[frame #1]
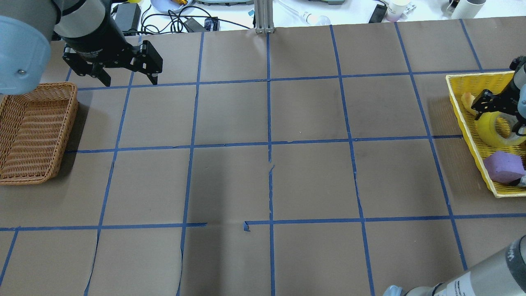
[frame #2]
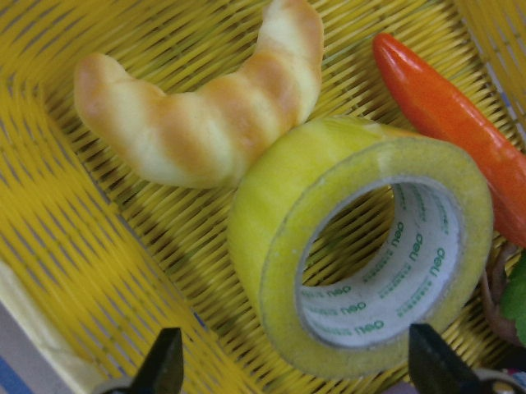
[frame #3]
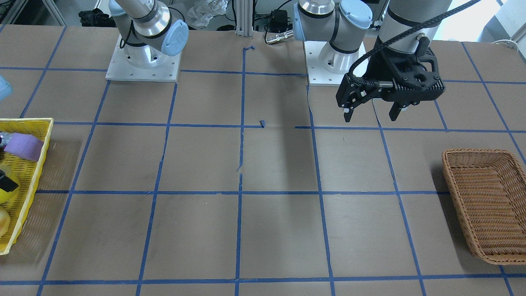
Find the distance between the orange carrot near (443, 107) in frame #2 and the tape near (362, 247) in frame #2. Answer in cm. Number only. 8.8
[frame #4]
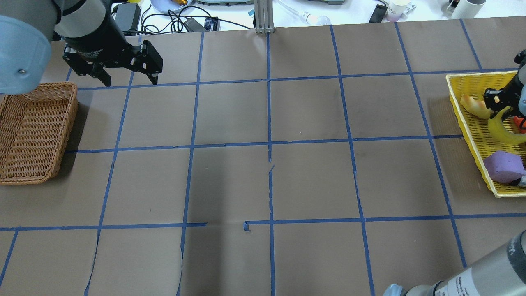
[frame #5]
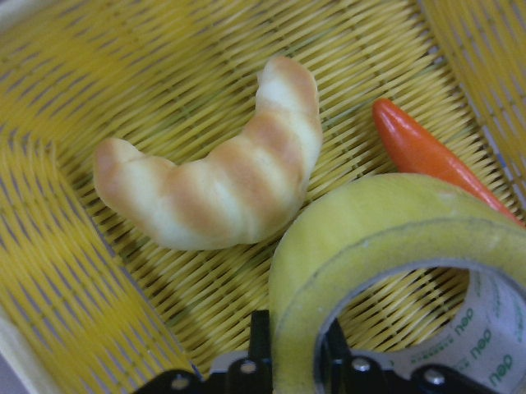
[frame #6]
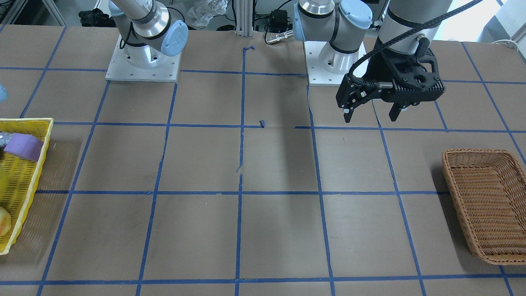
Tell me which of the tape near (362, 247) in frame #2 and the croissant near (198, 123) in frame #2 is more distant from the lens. tape
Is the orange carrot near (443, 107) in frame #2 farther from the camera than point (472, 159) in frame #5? Nope
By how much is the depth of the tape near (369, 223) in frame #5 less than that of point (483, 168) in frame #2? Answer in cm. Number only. 7.7
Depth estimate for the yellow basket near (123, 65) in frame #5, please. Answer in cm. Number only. 18.8
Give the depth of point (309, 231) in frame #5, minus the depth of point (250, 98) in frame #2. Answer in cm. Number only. -2.5
